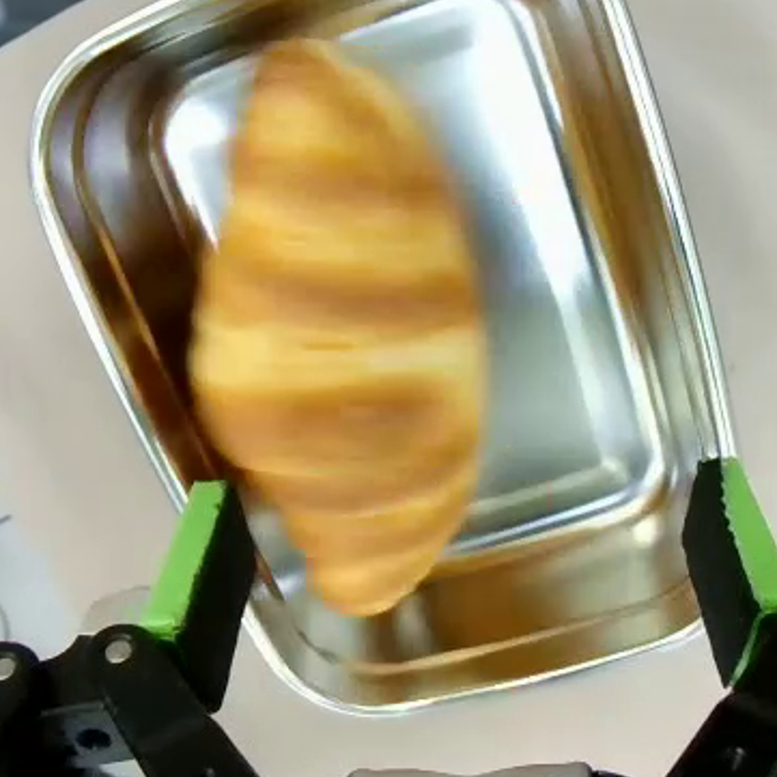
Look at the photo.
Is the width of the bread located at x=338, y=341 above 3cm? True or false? True
